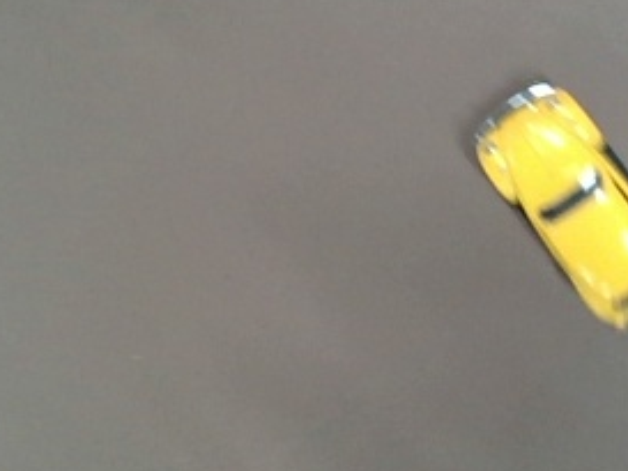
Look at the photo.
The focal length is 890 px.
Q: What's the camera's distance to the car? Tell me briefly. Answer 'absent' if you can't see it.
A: Roughly 338mm.
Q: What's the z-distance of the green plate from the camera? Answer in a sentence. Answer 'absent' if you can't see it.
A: absent
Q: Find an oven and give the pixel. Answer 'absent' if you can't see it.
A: absent
